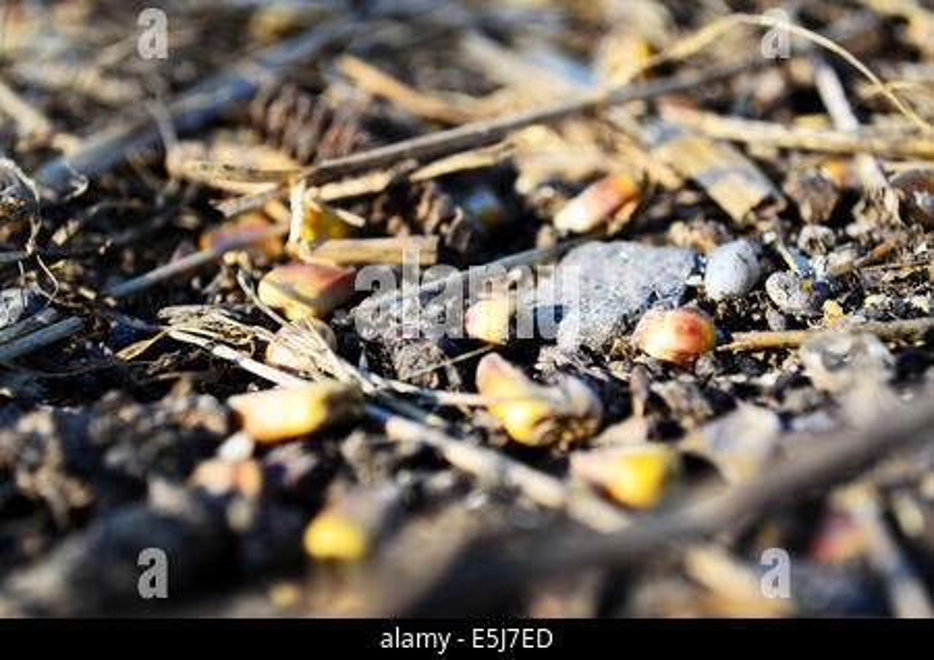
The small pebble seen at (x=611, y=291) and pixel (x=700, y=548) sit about 34 millimeters from each other.
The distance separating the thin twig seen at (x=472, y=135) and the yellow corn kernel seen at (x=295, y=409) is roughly 45 millimeters.
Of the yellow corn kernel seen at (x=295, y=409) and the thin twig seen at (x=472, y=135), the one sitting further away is the thin twig.
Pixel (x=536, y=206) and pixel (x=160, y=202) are 46 millimeters apart.
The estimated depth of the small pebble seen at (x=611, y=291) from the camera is 101 millimeters.
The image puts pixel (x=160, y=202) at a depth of 117 millimeters.
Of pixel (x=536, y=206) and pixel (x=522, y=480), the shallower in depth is pixel (x=522, y=480).
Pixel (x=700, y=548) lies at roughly 74 millimeters from the camera.
